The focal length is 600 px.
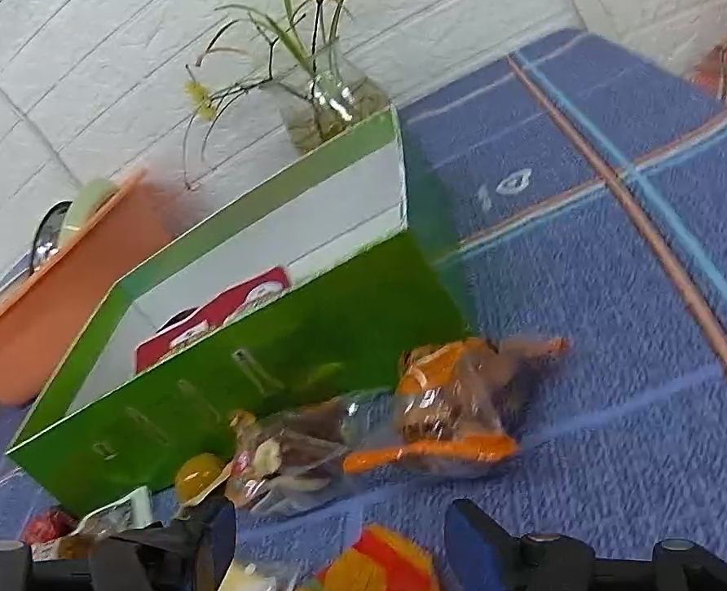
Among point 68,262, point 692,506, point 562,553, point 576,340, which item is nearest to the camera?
point 562,553

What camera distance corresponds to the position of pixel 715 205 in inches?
9.64

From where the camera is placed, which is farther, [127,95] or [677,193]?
[127,95]

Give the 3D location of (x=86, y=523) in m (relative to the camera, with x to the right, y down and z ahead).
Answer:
(-0.161, 0.130, 0.309)

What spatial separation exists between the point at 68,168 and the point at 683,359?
2.599 feet

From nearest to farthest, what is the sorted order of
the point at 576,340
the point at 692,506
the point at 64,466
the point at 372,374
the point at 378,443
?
the point at 692,506
the point at 378,443
the point at 576,340
the point at 372,374
the point at 64,466

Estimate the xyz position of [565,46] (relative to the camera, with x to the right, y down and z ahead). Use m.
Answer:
(0.203, -0.255, 0.557)

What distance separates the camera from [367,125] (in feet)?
1.356

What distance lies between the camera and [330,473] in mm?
229

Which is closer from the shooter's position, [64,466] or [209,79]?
[64,466]

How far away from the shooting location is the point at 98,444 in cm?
30.0

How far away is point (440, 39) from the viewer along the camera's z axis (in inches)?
25.51

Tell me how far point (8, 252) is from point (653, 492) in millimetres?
937

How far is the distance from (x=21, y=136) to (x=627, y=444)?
32.69 inches

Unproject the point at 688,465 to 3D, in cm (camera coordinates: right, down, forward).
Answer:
(10.0, 4.9, 16.2)

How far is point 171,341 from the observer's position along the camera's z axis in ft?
1.337

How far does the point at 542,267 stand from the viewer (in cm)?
28.7

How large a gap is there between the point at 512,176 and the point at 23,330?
1.656 feet

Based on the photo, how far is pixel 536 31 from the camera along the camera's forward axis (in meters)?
0.631

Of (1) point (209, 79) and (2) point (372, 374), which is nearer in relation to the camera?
(2) point (372, 374)

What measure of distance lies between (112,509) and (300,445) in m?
0.156

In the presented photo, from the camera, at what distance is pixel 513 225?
0.333 m

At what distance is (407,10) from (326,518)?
0.577 meters
